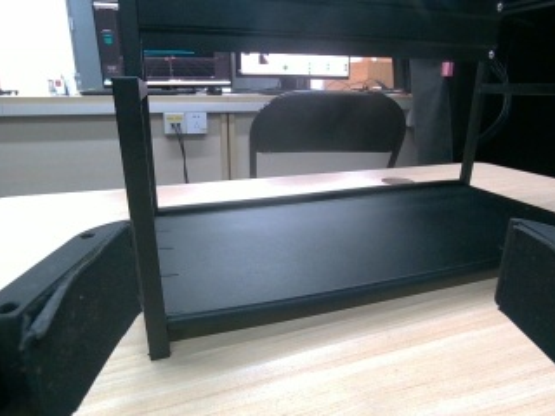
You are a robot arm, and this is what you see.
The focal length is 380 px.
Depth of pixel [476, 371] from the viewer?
17.3 centimetres
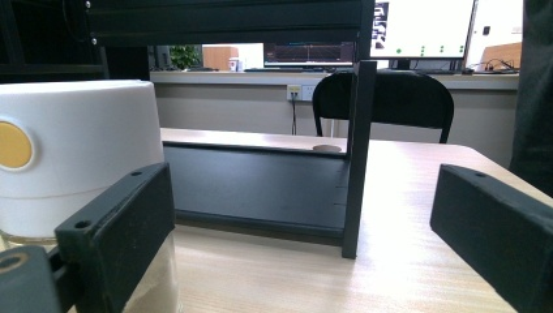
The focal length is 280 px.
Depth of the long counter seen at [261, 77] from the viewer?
163.8 centimetres
